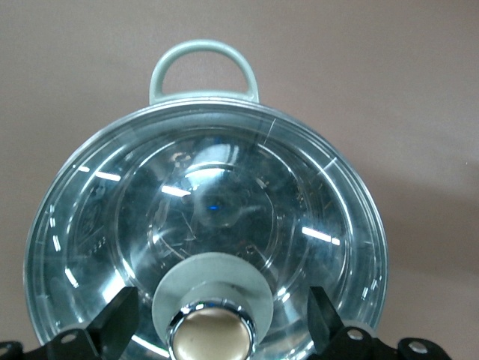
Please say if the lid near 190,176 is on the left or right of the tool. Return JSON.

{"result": "left"}

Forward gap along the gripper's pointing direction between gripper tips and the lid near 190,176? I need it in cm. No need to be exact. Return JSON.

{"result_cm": 2}

